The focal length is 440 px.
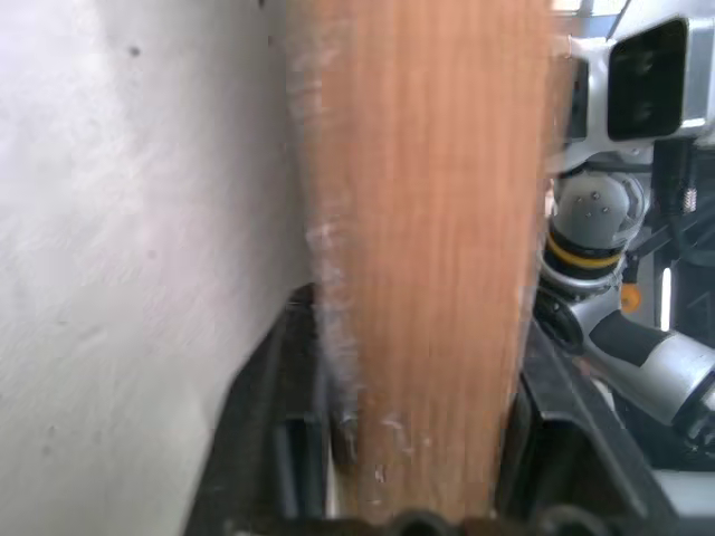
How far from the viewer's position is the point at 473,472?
6.5 centimetres

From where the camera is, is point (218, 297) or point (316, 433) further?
point (218, 297)

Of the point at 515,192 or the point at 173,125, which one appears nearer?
the point at 515,192

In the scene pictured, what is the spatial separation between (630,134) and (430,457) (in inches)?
6.91

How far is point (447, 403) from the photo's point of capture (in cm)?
6.0

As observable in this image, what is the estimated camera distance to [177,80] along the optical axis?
78 mm

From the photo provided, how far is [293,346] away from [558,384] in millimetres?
41

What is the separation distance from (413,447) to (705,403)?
12.48 inches

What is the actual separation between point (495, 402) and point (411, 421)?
1.2 centimetres

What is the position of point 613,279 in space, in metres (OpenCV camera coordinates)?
(0.191, 0.008, 0.326)

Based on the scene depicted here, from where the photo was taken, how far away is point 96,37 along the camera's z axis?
0.214 ft

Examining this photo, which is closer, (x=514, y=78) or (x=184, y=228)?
(x=514, y=78)

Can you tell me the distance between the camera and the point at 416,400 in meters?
0.060

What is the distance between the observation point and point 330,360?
0.213ft

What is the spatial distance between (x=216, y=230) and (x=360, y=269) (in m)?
0.044

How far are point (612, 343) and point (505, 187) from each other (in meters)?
0.326

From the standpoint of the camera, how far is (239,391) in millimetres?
67

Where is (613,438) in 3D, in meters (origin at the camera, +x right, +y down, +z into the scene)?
(0.034, 0.022, 0.057)

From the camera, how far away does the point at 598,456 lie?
5.6 cm

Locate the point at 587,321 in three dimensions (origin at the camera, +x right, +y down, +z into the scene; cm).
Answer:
(17.4, 3.9, 33.3)

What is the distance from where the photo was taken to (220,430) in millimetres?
62
